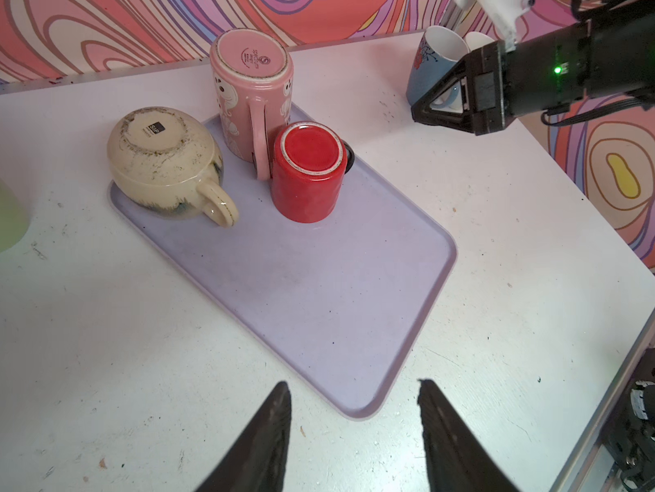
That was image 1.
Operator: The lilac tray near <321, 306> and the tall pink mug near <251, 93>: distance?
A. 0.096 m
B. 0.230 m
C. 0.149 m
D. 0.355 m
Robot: B
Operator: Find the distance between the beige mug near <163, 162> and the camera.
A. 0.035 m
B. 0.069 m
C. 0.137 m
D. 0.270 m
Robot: D
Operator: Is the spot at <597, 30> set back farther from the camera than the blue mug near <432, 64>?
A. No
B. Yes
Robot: A
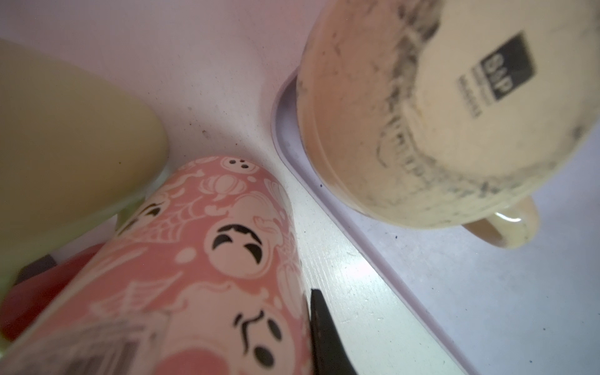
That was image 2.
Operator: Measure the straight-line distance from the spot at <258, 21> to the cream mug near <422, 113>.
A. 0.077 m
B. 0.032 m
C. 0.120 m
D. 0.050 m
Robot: C
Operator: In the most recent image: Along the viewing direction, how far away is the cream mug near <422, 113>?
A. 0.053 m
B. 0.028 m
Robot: A
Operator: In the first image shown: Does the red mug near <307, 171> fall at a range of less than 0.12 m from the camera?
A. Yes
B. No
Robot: B
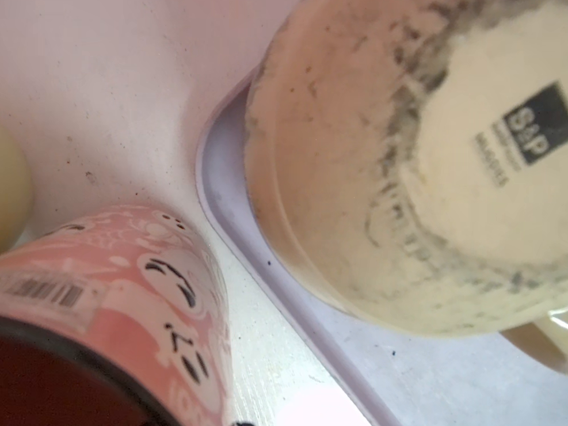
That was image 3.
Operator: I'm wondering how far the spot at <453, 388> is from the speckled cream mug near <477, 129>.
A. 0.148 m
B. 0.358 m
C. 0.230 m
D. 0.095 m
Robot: A
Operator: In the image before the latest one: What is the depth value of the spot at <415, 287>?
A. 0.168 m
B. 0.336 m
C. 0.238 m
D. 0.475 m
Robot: A
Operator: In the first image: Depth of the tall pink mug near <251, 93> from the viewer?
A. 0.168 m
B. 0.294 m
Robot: B
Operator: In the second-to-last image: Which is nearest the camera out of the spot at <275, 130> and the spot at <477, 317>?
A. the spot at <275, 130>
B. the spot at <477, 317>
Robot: A
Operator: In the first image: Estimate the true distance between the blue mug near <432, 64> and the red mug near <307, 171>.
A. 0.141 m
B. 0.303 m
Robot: B
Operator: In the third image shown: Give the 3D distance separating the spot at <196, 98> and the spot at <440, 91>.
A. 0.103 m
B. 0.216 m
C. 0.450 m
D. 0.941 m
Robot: A
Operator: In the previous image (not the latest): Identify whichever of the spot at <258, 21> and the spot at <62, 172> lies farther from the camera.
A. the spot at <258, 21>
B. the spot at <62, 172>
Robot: A
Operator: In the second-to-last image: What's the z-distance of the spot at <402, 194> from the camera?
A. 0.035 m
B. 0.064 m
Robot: B
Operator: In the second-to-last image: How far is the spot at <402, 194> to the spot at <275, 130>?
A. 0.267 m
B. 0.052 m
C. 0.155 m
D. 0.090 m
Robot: D
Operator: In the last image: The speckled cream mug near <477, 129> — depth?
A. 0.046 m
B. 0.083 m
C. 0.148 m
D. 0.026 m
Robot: B
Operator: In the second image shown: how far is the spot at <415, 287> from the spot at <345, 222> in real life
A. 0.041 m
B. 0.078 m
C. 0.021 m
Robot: B
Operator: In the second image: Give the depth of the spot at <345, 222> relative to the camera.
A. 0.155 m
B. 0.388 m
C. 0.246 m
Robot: A
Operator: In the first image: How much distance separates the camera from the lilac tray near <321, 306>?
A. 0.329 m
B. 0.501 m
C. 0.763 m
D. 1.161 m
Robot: A
